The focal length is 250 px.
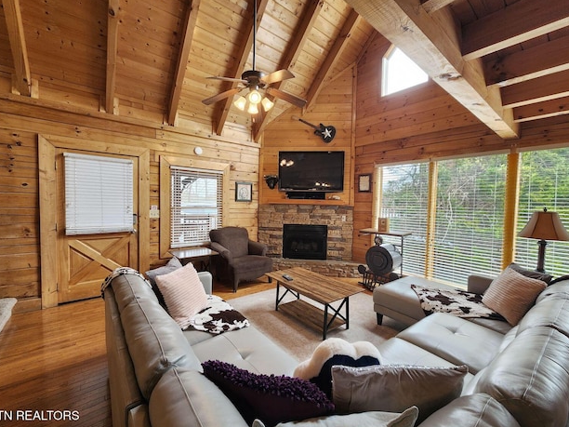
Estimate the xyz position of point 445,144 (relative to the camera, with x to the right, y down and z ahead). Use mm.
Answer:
(2570, -1098, 3984)

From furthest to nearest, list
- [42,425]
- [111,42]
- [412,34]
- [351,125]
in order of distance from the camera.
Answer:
1. [351,125]
2. [111,42]
3. [42,425]
4. [412,34]

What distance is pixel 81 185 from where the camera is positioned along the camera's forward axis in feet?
11.2

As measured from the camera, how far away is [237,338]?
1.82 meters

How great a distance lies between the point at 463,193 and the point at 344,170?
6.70ft

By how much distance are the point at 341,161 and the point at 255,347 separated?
4100 millimetres

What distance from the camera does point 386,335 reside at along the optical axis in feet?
8.88

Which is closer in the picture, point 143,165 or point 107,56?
point 107,56

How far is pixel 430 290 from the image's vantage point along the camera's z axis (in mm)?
2748

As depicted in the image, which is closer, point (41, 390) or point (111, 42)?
point (41, 390)

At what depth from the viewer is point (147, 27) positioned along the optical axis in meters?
3.22

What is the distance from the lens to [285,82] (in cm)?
453

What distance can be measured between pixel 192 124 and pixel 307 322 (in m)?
3.75

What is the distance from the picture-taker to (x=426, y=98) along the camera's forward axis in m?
4.13

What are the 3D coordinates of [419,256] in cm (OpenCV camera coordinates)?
(234, 74, 433)

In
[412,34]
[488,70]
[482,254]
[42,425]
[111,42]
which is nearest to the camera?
[412,34]

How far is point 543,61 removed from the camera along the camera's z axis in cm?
181

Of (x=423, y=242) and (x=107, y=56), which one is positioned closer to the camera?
(x=107, y=56)

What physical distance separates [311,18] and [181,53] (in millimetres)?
1960

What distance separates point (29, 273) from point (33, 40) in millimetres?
2825

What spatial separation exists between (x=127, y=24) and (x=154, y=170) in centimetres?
192

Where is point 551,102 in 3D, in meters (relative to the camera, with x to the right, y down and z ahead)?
(3.05, -1.26, 2.86)

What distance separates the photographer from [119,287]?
5.37ft
